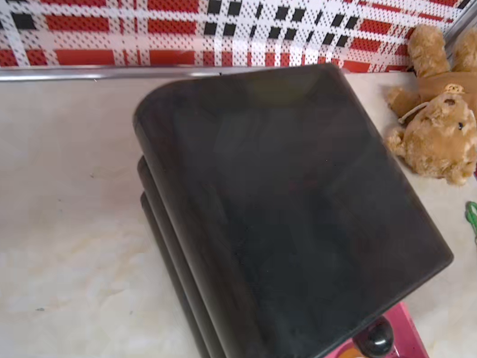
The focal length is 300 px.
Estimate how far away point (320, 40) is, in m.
0.56
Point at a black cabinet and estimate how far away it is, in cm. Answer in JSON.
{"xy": [292, 213], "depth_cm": 20.2}
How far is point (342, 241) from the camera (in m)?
0.21
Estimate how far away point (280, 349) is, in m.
0.17
